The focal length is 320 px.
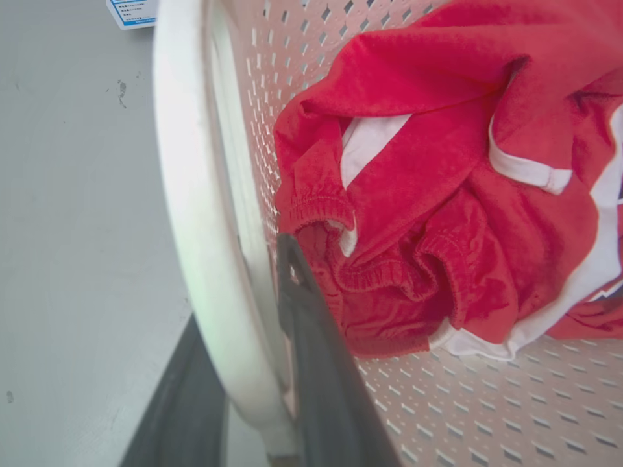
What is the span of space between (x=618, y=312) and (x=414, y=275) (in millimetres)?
109

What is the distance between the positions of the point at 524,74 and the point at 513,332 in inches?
5.38

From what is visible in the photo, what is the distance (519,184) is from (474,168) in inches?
0.92

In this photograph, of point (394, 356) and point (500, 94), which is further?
point (394, 356)

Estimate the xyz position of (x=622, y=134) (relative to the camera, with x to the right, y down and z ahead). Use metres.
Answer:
(0.166, -0.053, 0.179)

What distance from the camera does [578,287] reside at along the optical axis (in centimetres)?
16.9

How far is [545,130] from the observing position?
0.167 m

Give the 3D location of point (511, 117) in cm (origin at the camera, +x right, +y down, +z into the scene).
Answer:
(9.3, -5.4, 15.6)

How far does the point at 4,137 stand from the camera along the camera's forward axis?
0.224 metres

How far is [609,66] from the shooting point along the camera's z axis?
0.480 ft

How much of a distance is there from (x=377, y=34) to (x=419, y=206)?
9.8cm

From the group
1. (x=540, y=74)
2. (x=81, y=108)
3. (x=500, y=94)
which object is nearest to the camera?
(x=540, y=74)

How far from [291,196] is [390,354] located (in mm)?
109

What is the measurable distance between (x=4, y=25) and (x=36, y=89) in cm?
7.3

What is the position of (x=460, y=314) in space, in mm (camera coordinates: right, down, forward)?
(77, 42, 177)

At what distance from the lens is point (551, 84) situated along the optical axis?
5.67 inches

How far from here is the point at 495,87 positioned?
0.164 meters

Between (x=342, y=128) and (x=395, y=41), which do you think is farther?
(x=342, y=128)

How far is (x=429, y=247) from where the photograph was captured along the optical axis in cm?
18.3

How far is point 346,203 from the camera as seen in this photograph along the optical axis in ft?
0.579

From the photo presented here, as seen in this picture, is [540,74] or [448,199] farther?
[448,199]

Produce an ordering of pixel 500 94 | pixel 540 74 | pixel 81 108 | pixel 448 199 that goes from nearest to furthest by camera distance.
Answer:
pixel 540 74, pixel 500 94, pixel 448 199, pixel 81 108

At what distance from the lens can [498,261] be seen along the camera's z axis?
0.608 feet
